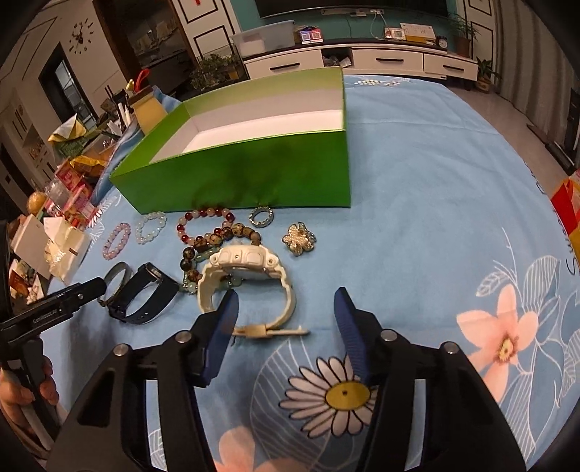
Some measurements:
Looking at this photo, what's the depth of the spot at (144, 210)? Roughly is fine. Maybe 252 mm.
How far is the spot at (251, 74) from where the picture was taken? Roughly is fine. It's roughly 1421 mm from the lens.
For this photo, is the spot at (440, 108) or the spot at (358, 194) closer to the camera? Going with the spot at (358, 194).
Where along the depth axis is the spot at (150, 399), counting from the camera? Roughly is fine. The spot at (150, 399) sits about 118 mm away.
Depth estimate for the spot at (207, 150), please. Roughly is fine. It's about 157 mm away.
